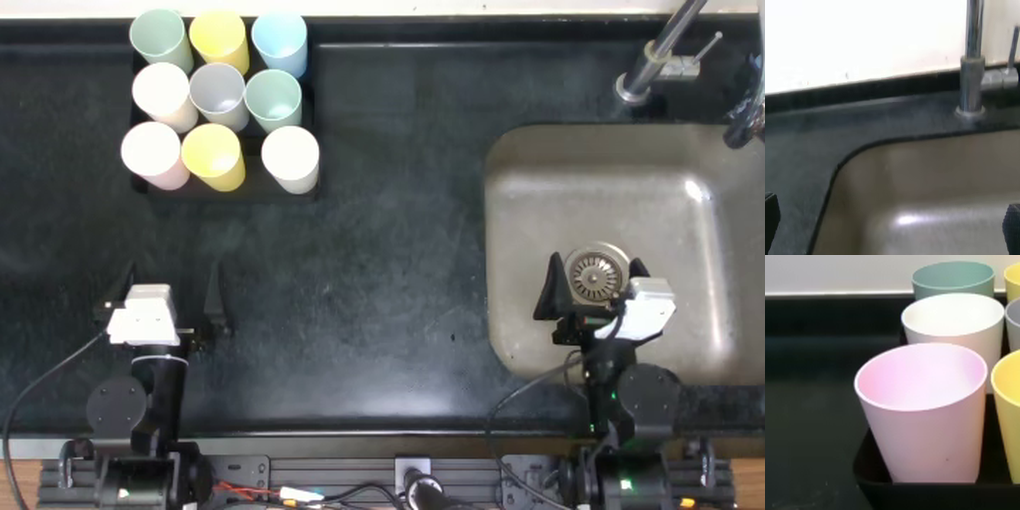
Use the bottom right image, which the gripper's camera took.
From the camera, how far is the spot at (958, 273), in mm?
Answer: 446 millimetres
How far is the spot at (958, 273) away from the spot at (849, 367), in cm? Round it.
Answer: 14 centimetres
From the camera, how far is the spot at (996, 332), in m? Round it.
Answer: 0.33 metres
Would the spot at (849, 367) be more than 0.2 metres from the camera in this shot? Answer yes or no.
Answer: yes
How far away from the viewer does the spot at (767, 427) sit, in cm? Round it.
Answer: 42 centimetres
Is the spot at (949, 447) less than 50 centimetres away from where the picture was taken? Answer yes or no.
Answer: yes
